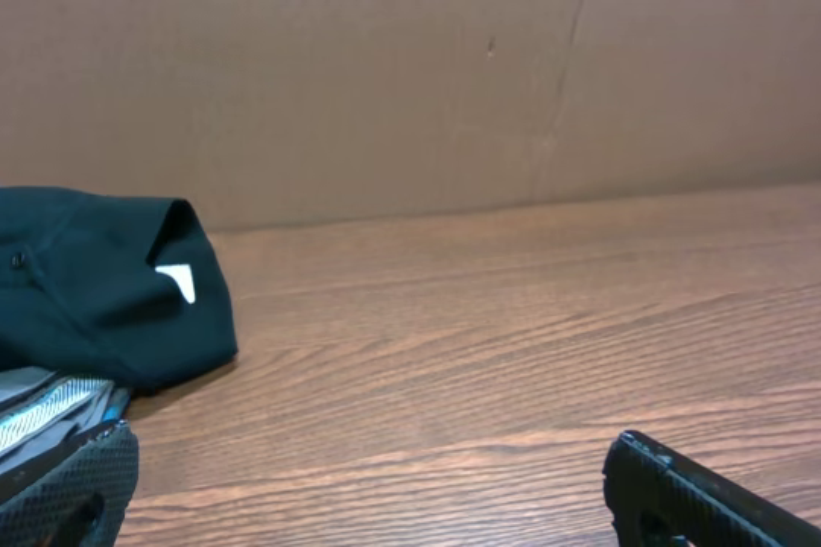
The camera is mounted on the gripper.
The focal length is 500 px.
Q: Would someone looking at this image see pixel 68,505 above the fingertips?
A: no
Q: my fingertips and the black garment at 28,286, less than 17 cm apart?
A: no
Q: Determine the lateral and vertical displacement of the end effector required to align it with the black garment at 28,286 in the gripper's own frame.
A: left: 21.0 cm / down: 6.4 cm
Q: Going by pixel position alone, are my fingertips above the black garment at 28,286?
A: no
